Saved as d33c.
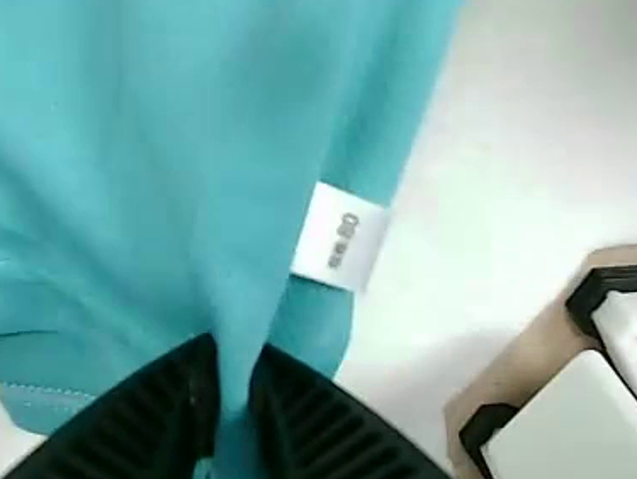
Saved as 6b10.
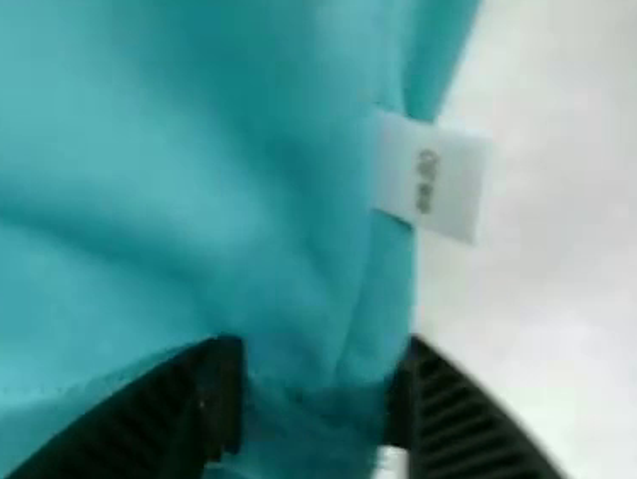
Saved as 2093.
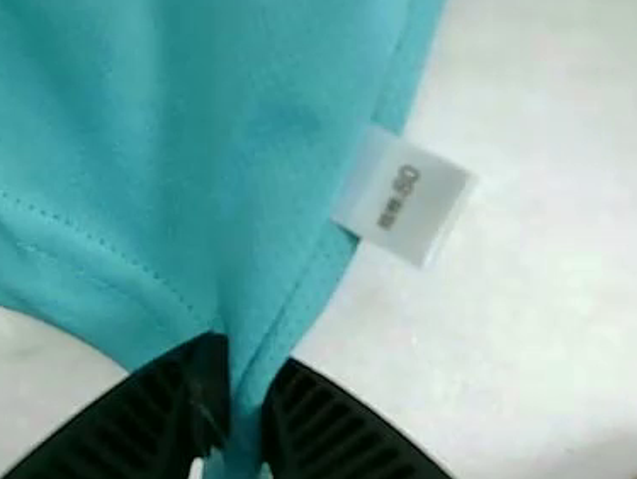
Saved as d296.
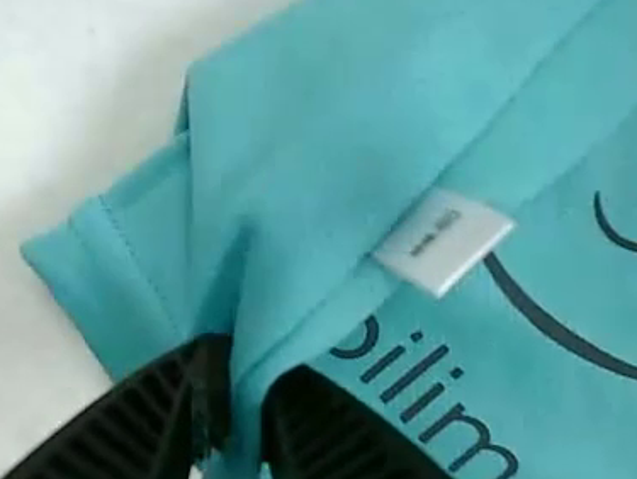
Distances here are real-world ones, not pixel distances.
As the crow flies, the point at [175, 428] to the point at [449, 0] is 3.4 in.
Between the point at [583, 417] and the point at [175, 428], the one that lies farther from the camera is the point at [583, 417].
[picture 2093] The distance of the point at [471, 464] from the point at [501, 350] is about 1.2 in.
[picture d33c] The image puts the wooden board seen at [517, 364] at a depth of 9.3 in.
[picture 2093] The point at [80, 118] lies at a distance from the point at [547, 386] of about 4.3 in.
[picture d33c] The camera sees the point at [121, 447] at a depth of 4.0 in.
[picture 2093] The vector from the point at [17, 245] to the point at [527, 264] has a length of 3.9 in.
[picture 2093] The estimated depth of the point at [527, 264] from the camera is 6.1 in.
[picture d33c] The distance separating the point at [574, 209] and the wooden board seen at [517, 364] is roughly 2.1 in.
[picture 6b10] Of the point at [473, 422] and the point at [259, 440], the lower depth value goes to the point at [473, 422].
